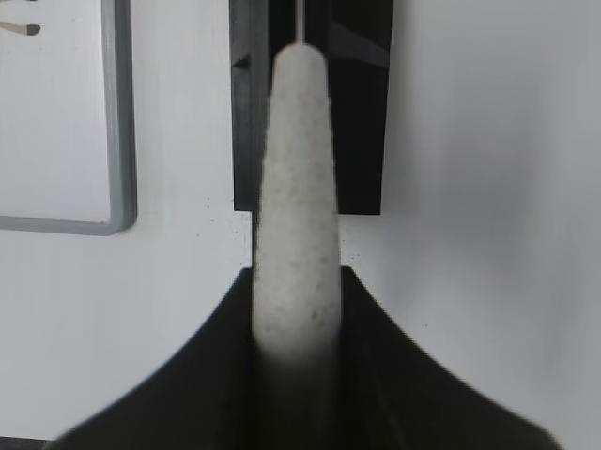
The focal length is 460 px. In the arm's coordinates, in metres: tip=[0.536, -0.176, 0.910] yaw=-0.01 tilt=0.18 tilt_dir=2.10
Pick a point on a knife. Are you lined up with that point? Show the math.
Knife: pixel (293, 179)
Where the gripper would land: (297, 304)
Gap right in the picture ≈ 0.001 m
Gap up in the picture ≈ 0.036 m
Picture right, in the arm's axes = (cos(yaw), sin(yaw)) = (cos(-0.01), sin(-0.01)) = (1.000, -0.010)
Picture up, in the arm's axes = (-sin(yaw), cos(yaw)) = (0.010, 1.000)
Move = gap right × picture right + gap up × picture up = 0.001 × (1.000, -0.010) + 0.036 × (0.010, 1.000) = (0.001, 0.036) m
Goal = tip + move = (0.536, -0.176) + (0.001, 0.036) = (0.537, -0.140) m
Length of the move = √(0.001² + 0.036²) = 0.036 m
Lined up (within 0.02 m)? 0.036 ≥ 0.02, so no
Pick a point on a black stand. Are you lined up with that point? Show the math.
Black stand: pixel (359, 141)
Where the gripper would land: (297, 304)
Gap right in the picture ≈ 0.023 m
Gap up in the picture ≈ 0.027 m
Picture right, in the arm's axes = (cos(yaw), sin(yaw)) = (cos(-0.01), sin(-0.01)) = (1.000, -0.010)
Picture up, in the arm's axes = (-sin(yaw), cos(yaw)) = (0.010, 1.000)
Move = gap right × picture right + gap up × picture up = 0.023 × (1.000, -0.010) + 0.027 × (0.010, 1.000) = (0.023, 0.027) m
Goal = tip + move = (0.536, -0.176) + (0.023, 0.027) = (0.559, -0.149) m
Length of the move = √(0.023² + 0.027²) = 0.035 m
Lined up (within 0.02 m)? 0.035 ≥ 0.02, so no
